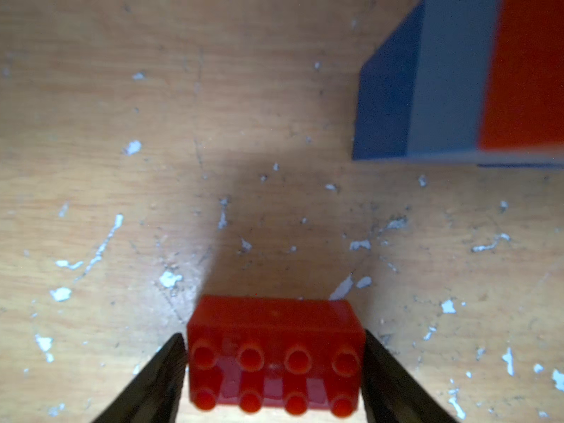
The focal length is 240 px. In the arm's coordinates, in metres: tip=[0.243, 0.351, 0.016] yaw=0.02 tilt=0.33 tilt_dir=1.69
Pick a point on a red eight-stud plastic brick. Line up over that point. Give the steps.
Red eight-stud plastic brick: pixel (275, 353)
Spot straight below the gripper: (266, 345)
Error right in the image ≈ 0.004 m
Error up in the image ≈ 0.006 m (measured in the arm's xy plane; from this camera angle, the point appears below the landing spot)
Image right, in the arm's axes = (cos(yaw), sin(yaw)) = (cos(0.02), sin(0.02)) = (1.000, 0.020)
Image up, in the arm's axes = (-sin(yaw), cos(yaw)) = (-0.020, 1.000)
Move = error right × image right + error up × image up = 0.004 × (1.000, 0.020) + 0.006 × (-0.020, 1.000) = (0.004, 0.006) m
New position = tip + move = (0.243, 0.351) + (0.004, 0.006) = (0.247, 0.357) m
Distance to move = √(0.004² + 0.006²) = 0.007 m
Lined up to begin with (within 0.02 m)? 0.007 < 0.02, so yes
